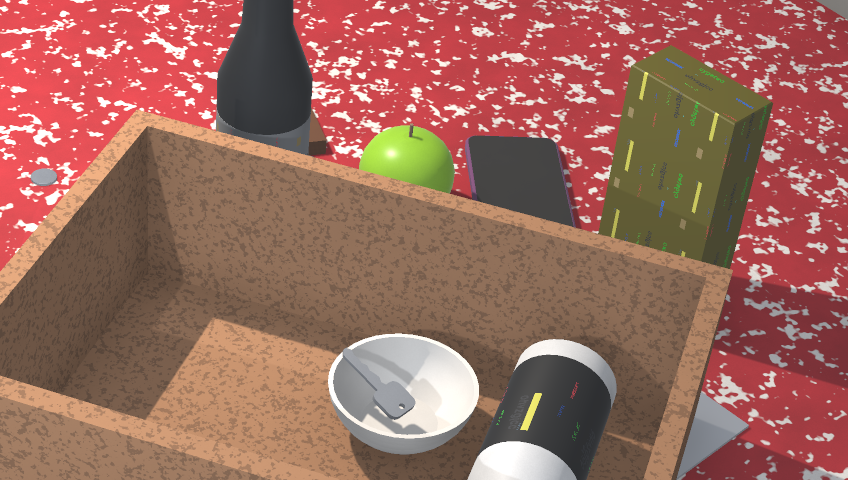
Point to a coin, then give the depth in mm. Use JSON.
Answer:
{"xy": [44, 177], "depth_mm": 1224}

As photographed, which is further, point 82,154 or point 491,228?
point 82,154

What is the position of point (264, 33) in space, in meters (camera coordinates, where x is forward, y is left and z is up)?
(1.061, 0.097, 0.125)

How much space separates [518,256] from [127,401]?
25.2 centimetres

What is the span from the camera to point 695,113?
1.067m

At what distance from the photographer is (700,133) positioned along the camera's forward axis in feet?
3.513

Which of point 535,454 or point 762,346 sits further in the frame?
point 762,346

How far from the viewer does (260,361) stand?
1093mm

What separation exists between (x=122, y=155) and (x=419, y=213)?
182mm

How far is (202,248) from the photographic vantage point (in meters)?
1.124

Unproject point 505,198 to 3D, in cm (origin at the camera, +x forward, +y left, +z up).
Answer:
(124.1, -5.8, 2.9)

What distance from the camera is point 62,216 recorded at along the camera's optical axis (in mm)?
1001

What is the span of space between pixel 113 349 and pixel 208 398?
0.241 ft

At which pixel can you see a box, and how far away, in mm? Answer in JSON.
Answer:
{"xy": [684, 158], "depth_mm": 1089}

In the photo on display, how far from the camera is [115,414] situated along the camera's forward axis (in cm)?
88.2

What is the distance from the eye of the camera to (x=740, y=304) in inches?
46.81

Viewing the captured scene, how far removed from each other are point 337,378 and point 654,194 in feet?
0.788

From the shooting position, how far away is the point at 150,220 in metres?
1.124
